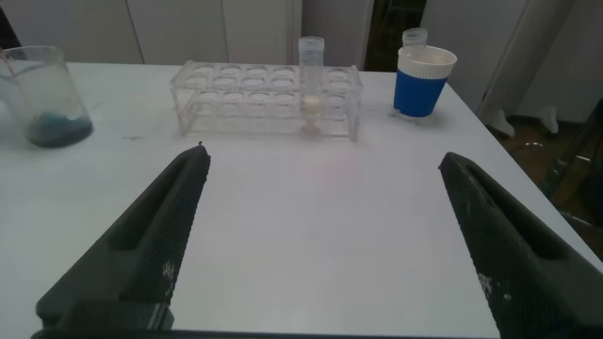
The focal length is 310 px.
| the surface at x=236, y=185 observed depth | 34.1 centimetres |
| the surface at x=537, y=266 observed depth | 7.3 centimetres |
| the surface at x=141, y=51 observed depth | 138.1 centimetres |
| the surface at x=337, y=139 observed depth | 41.0 centimetres |
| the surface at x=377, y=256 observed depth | 27.3 centimetres |
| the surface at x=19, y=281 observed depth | 24.7 centimetres |
